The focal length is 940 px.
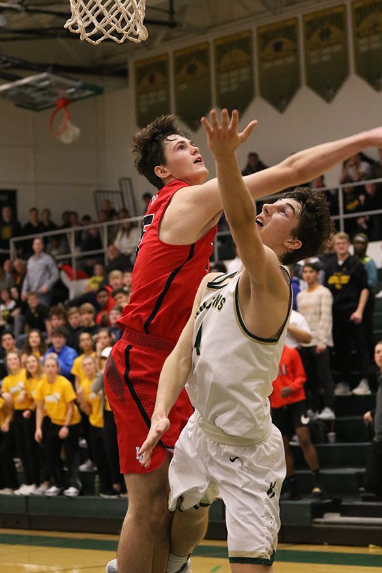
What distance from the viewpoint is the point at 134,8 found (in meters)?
5.48

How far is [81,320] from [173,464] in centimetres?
907

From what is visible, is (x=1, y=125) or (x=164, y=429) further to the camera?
(x=1, y=125)

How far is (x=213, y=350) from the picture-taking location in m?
3.69

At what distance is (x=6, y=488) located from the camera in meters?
11.7

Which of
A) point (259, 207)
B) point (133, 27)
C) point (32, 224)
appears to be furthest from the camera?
point (32, 224)

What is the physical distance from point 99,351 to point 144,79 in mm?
12339

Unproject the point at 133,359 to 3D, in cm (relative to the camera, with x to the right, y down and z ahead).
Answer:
(-25, 32, 416)

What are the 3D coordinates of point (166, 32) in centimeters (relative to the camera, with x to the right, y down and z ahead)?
(-53, -551, 2043)

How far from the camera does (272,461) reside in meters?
3.70

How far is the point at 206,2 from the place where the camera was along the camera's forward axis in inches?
771

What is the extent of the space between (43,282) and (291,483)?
895 cm

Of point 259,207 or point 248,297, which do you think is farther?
point 259,207

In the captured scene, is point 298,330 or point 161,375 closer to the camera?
point 161,375

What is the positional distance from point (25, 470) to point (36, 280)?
19.9 ft

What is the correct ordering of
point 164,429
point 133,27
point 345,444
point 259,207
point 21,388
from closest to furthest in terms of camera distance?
1. point 164,429
2. point 133,27
3. point 345,444
4. point 21,388
5. point 259,207

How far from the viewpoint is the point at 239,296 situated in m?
3.64

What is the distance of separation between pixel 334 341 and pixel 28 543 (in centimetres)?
409

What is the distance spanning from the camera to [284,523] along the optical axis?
28.5 feet

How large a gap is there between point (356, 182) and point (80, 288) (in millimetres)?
6068

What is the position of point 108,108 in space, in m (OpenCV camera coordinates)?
(-2.03, -4.37, 23.07)

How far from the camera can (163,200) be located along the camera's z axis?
13.8 feet

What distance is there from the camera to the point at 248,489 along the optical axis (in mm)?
3575
